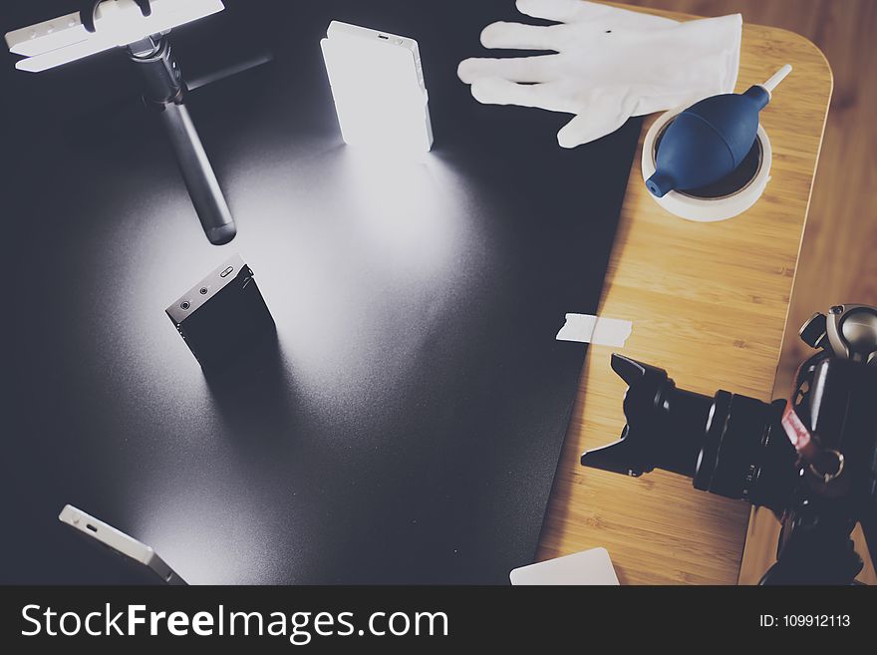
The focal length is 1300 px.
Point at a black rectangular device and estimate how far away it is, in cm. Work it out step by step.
Pixel: (222, 315)
Edges: (198, 361), (249, 267)
Apparent size = √((249 - 198)² + (361 - 267)²) = 107 px
Actual size ≈ 8.5 cm
Depth = focal length × actual size / apparent size = 1300 × 8.5 / 107 = 103.3 cm
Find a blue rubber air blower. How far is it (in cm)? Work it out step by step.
Pixel: (711, 139)
Edges: (650, 190), (790, 68)
Apparent size = √((790 - 650)² + (190 - 68)²) = 186 px
Actual size ≈ 15.0 cm
Depth = focal length × actual size / apparent size = 1300 × 15.0 / 186 = 104.8 cm
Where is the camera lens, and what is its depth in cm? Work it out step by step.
Pixel: (700, 439)
Edges: (624, 411), (793, 469)
Apparent size = √((793 - 624)² + (469 - 411)²) = 179 px
Actual size ≈ 13.2 cm
Depth = focal length × actual size / apparent size = 1300 × 13.2 / 179 = 95.9 cm
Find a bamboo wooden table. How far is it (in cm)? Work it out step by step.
Pixel: (694, 339)
Edges: (622, 582), (793, 36)
Apparent size = √((793 - 622)² + (582 - 36)²) = 572 px
Actual size ≈ 47.8 cm
Depth = focal length × actual size / apparent size = 1300 × 47.8 / 572 = 108.6 cm
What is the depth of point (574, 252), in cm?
111.8
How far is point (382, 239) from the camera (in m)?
1.14
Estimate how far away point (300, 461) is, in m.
1.04
